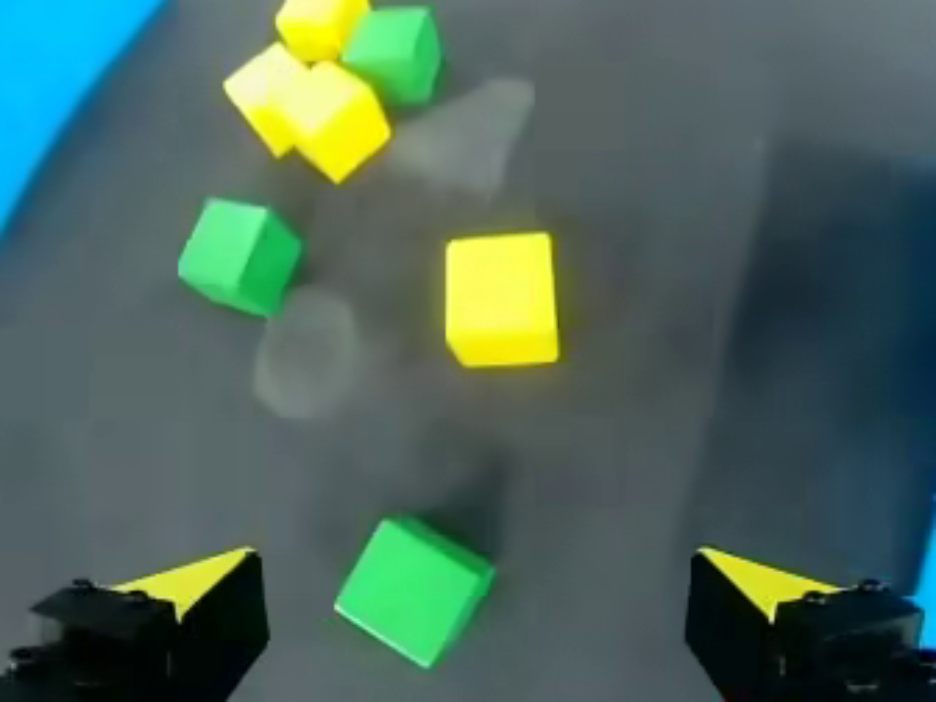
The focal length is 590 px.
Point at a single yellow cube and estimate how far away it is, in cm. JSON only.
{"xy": [505, 296], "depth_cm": 16.0}
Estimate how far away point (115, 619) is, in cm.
6.3
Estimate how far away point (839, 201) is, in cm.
18.7
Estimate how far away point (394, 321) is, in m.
0.195
